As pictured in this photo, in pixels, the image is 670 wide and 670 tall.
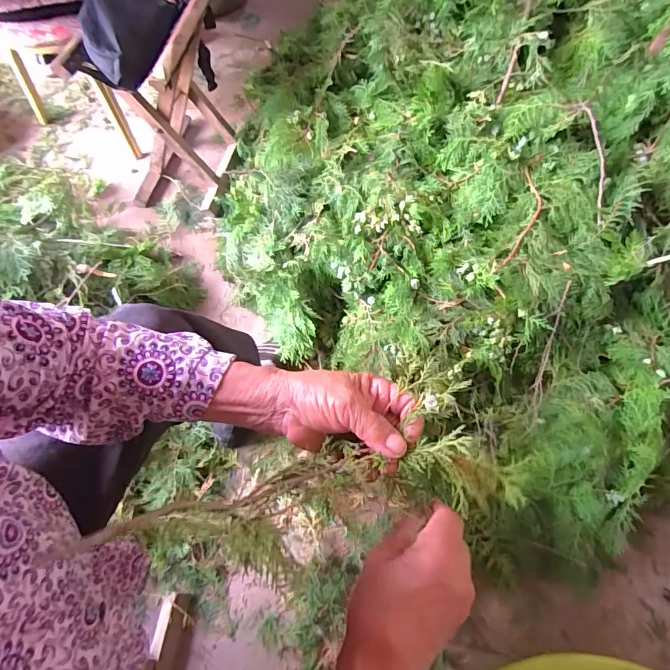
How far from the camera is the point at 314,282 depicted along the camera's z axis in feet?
2.750

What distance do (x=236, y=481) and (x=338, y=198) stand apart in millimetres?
549

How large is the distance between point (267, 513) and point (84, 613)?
16.47 inches

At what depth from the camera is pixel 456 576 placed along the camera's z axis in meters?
0.279

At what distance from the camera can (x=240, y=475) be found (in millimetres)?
733

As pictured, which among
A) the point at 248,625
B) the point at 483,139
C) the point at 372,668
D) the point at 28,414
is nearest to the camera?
the point at 372,668

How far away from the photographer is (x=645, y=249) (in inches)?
27.92

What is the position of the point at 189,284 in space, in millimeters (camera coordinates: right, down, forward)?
(-312, -109, 901)

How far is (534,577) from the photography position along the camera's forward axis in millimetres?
653

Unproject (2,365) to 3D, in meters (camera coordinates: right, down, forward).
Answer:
(-0.211, 0.019, 0.265)

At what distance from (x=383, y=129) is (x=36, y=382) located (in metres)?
0.804

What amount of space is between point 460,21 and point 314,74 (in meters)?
0.347

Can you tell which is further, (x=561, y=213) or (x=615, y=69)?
(x=615, y=69)

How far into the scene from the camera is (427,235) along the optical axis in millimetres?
792

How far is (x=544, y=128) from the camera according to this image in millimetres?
772

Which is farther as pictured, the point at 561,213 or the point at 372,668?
the point at 561,213

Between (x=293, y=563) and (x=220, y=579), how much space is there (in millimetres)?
117

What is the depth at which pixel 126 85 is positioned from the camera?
2.565 feet

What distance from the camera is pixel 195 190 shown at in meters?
1.044

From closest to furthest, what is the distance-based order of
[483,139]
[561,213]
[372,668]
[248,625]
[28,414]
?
[372,668], [28,414], [248,625], [561,213], [483,139]

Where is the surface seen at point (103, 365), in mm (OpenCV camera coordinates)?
(-183, 24, 331)

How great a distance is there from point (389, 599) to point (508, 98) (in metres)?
0.979

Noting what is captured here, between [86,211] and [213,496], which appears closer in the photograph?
[213,496]
